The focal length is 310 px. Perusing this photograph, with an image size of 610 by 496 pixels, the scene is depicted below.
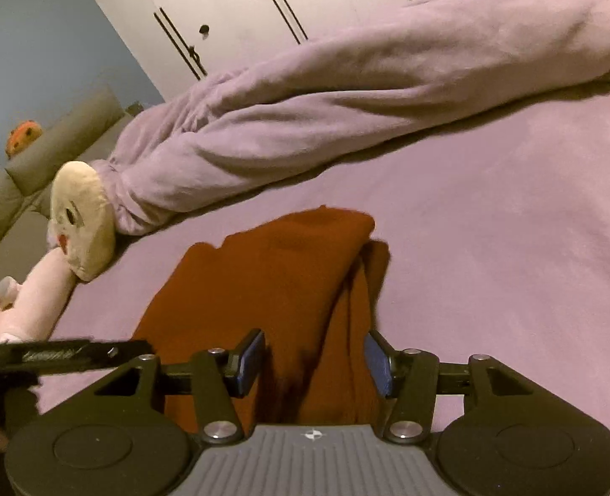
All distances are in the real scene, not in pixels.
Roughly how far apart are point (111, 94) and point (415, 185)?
200.7 centimetres

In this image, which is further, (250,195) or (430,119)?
(250,195)

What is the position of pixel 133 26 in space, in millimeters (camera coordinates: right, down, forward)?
(-1366, -1761, 1750)

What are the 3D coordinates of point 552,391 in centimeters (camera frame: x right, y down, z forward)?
(13.4, 7.6, 11.8)

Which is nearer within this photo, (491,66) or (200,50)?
(491,66)

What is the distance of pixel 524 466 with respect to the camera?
0.116 ft

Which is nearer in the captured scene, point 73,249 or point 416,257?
point 416,257

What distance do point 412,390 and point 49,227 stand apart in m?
1.086

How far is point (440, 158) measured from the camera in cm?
31.6

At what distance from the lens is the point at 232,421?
5.8 centimetres

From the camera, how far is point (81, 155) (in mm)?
1344

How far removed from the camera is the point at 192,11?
168.8cm

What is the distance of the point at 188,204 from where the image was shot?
552mm

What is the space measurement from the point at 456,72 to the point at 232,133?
344 mm

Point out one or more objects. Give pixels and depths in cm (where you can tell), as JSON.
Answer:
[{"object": "bed", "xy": [519, 231], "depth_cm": 20.5}, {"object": "blue wall", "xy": [35, 61]}]

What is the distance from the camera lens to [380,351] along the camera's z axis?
4.00 inches

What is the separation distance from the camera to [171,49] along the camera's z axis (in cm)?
192.5

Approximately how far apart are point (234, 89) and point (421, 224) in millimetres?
405
